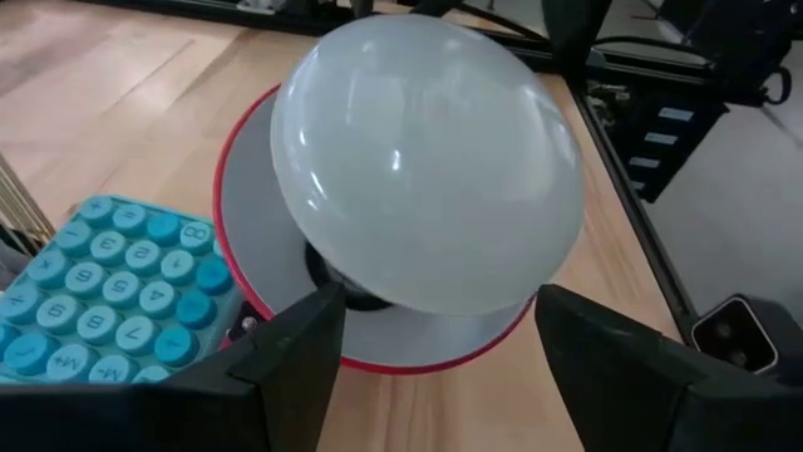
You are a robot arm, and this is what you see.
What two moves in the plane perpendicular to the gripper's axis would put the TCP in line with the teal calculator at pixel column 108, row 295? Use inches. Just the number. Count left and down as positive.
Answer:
(+6.3, +1.8)
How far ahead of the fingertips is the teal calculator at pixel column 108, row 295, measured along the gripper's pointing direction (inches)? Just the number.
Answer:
3.3
